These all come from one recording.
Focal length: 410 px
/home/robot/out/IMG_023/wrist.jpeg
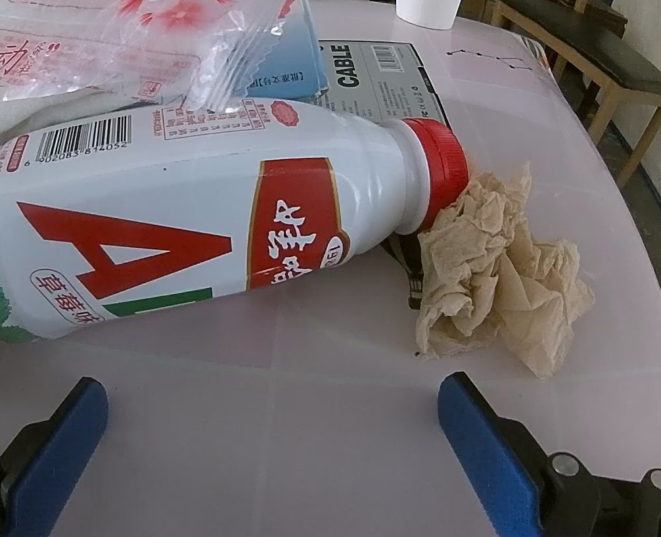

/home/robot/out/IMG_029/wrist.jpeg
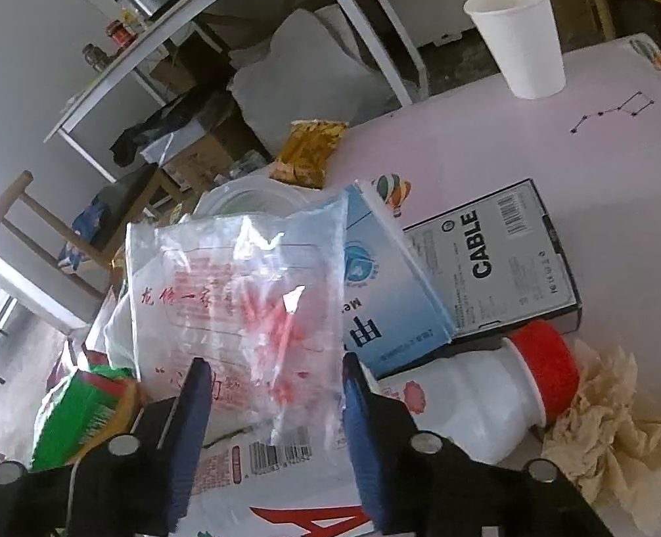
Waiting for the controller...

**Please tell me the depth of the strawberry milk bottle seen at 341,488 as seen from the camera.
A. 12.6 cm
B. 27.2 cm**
A

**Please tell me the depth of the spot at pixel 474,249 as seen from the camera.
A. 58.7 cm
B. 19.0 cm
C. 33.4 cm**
B

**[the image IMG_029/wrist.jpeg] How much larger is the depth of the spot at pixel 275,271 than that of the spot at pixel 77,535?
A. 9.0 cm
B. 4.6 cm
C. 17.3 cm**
A

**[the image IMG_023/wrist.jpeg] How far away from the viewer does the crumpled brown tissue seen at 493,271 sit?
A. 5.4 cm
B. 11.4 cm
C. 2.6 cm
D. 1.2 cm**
B

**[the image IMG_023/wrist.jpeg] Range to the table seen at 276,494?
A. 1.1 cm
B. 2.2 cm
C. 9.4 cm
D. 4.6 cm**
C

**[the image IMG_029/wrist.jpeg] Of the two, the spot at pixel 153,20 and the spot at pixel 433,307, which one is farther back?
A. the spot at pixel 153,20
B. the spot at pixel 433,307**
A

